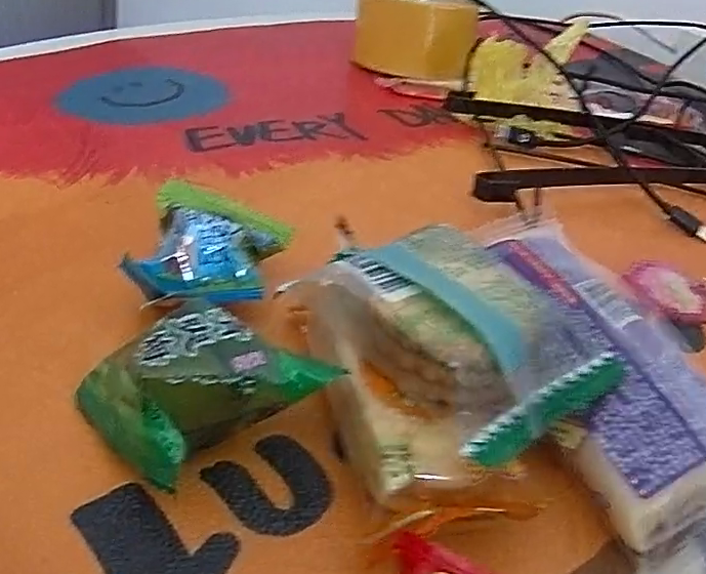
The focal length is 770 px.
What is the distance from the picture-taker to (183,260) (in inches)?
9.07

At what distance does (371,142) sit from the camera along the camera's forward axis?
0.383m

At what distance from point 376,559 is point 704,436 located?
94mm

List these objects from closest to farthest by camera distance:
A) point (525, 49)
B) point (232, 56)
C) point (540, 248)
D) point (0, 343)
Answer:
1. point (0, 343)
2. point (540, 248)
3. point (525, 49)
4. point (232, 56)

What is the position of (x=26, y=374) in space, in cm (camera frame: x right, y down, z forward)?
(-9.6, 2.4, 21.0)

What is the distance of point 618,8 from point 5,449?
79.5 cm

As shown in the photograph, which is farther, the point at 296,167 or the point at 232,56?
the point at 232,56

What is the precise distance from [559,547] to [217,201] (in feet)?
0.523

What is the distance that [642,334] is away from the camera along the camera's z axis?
0.696ft

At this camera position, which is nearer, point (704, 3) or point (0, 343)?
point (0, 343)

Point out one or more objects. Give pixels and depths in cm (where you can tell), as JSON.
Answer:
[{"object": "purple roll cake", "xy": [645, 394], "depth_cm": 19.8}, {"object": "blue packet", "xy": [202, 247], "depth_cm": 23.3}, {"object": "green packet", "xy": [193, 380], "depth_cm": 17.4}, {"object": "tape roll", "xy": [412, 28], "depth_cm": 46.1}, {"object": "clear biscuit pack", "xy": [429, 359]}]

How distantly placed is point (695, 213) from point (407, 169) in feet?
0.538

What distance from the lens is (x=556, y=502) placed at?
0.659 ft

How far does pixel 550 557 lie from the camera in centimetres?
18.4

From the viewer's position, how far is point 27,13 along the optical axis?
1.743 m

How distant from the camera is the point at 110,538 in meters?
0.168

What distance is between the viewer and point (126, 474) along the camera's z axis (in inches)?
7.33

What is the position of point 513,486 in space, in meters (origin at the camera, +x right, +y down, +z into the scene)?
(0.042, 0.050, 0.189)
